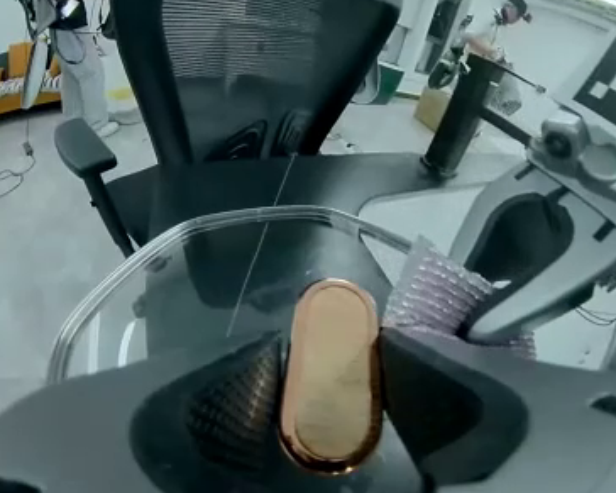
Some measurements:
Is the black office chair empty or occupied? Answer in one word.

Empty

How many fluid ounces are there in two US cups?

16 fluid ounces

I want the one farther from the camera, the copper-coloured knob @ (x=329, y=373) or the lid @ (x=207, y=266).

lid

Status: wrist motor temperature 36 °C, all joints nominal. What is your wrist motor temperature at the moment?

My wrist motor temperature is 36 °C.

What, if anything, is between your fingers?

I'm gripping a rounded, oblong copper-coloured knob.

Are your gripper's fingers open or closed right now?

Closed on an object

